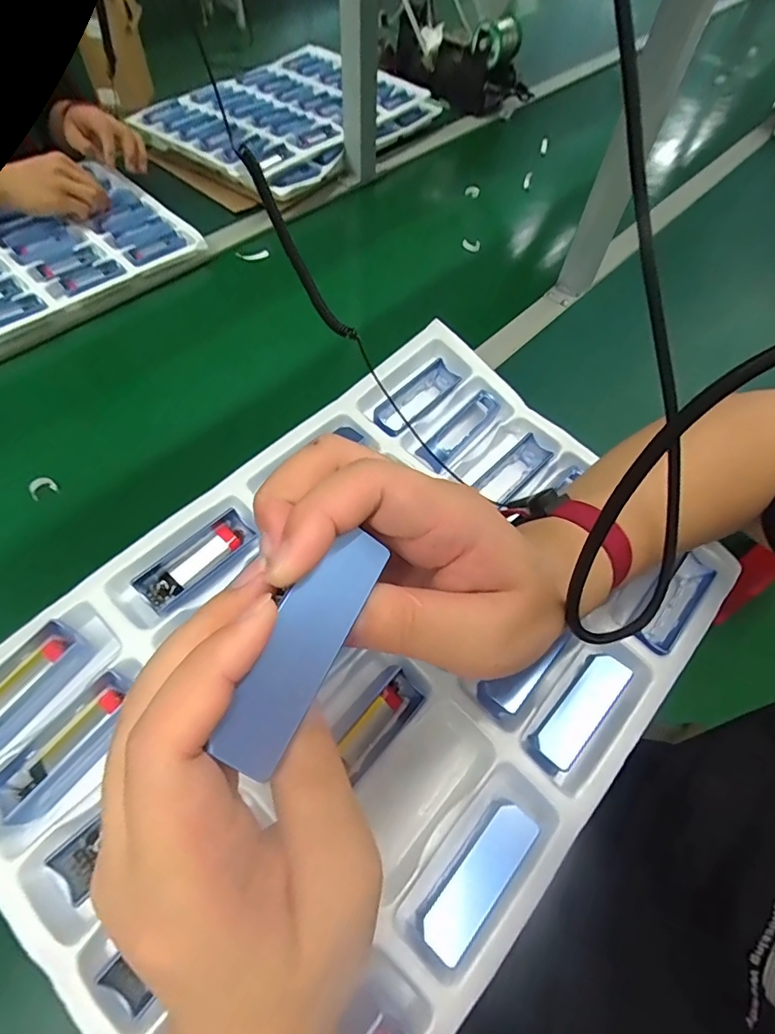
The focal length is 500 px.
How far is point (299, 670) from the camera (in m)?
0.14
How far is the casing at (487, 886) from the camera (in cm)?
26.5
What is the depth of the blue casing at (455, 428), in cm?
40.1
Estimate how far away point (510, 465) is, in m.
0.39
